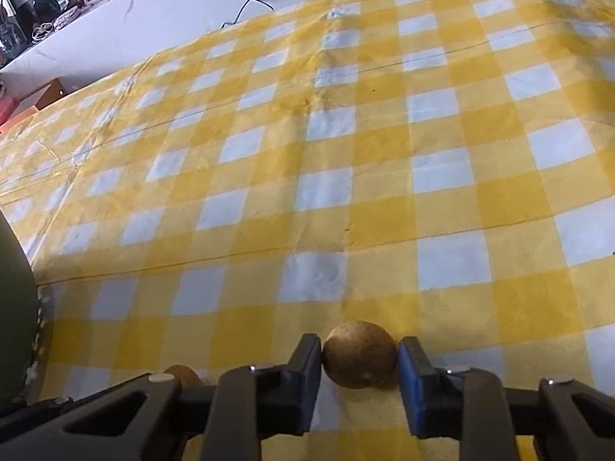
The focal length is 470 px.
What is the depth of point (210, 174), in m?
0.283
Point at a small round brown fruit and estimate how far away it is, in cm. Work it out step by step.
Position in the image: (359, 350)
Edges: (359, 321), (359, 388)
Size in pixels = 388 − 321 = 67 px
True size ≈ 2.2 cm
Depth = focal length × true size / size in pixels = 470 × 2.2 / 67 = 15.4 cm
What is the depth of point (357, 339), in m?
0.144
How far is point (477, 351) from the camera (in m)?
0.166
